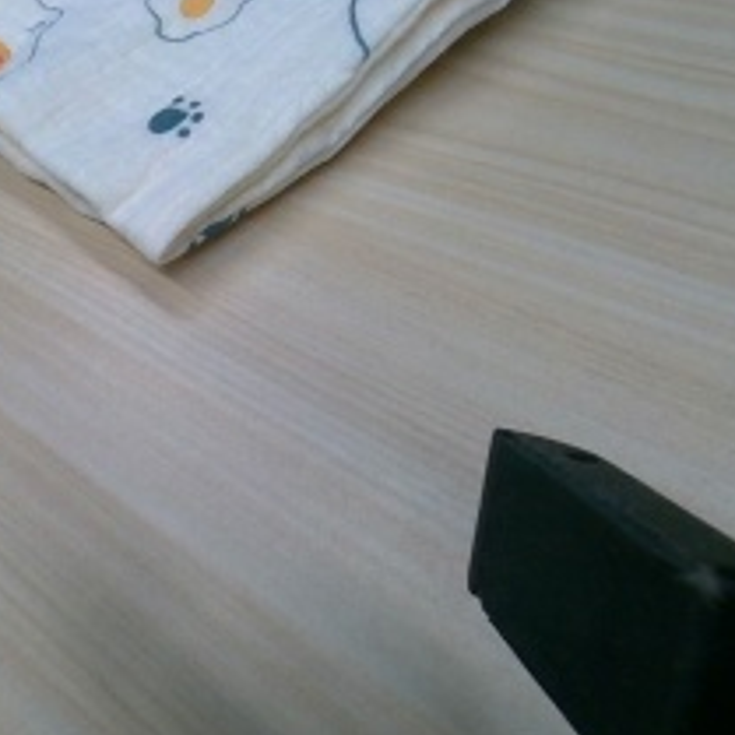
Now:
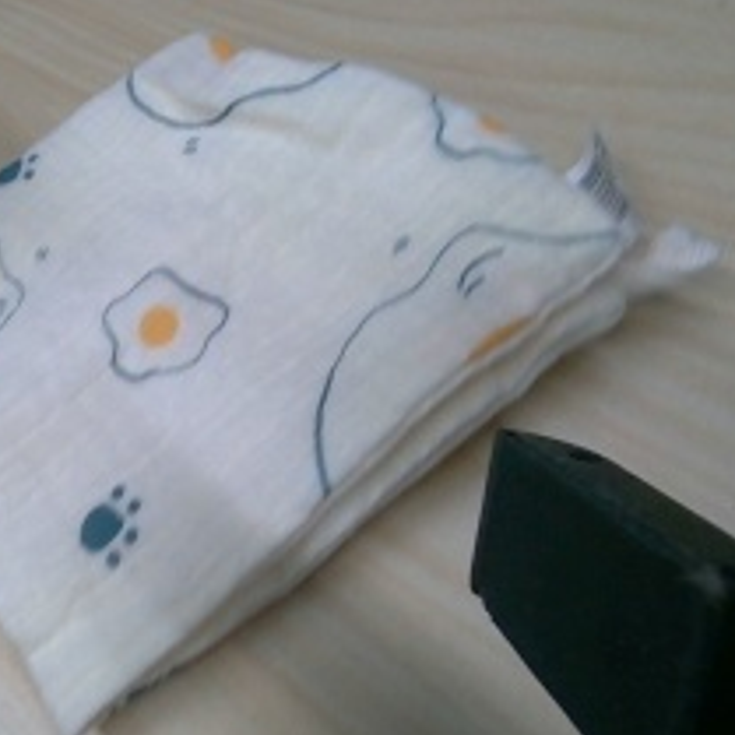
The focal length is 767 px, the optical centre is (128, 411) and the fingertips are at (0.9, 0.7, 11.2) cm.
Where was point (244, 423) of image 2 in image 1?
[285, 36]
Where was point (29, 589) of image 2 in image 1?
[108, 160]
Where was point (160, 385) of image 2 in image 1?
[203, 38]
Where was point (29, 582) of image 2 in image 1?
[107, 157]
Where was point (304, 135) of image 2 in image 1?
out of view
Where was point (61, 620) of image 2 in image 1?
[141, 176]
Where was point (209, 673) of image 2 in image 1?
[279, 217]
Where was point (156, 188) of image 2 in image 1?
out of view
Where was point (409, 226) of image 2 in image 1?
out of view
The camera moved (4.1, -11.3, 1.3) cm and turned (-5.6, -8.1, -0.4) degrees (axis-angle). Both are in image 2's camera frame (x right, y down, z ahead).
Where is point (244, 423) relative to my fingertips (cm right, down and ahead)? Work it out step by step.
Same point in image 1: (285, 36)
Lens distortion: small
Without the rotation = (285, 36) rotated by (5.6, 8.1, 0.4) degrees = (418, -79)
Disparity in y = -79 - 423 = -502 px
Pixels from centre = -79 - 411 = -490 px
Depth = (focal length * move down - pixels from centre * move ahead) / disparity = (767 * (-11.3) - (-490) * 1.3) / (-502) = (-8667.1 - (-637)) / (-502) = -8030.1 / (-502) = 16.0 cm
Right of the camera = (x - centre x) * depth / focal length = (244 - 128) * 16.0 / 767 = 2.4 cm
Down from the camera = (y - centre y) * depth / focal length = (423 - 411) * 16.0 / 767 = 0.3 cm
From the fingertips = (right, down, depth) - fingertips = (2.4, 0.3, 16.0) - (0.9, 0.7, 11.2) = (1.5, -0.4, 4.8) cm
Between the fingers? no
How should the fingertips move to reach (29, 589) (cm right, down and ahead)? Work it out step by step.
Same point in image 1: (108, 160)
Lens distortion: small
Without the rotation = (108, 160) rotated by (5.6, 8.1, 0.4) degrees = (220, 72)
Disparity in y = 72 - 589 = -517 px
Pixels from centre = 72 - 411 = -339 px
Depth = (focal length * move down - pixels from centre * move ahead) / disparity = (767 * (-11.3) - (-339) * 1.3) / (-517) = (-8667.1 - (-440.7)) / (-517) = -8226.4 / (-517) = 15.9 cm
Right of the camera = (x - centre x) * depth / focal length = (29 - 128) * 15.9 / 767 = -2.1 cm
Down from the camera = (y - centre y) * depth / focal length = (589 - 411) * 15.9 / 767 = 3.7 cm
From the fingertips = (right, down, depth) - fingertips = (-2.1, 3.7, 15.9) - (0.9, 0.7, 11.2) = (-3.0, 3.0, 4.7) cm
Between the fingers? no
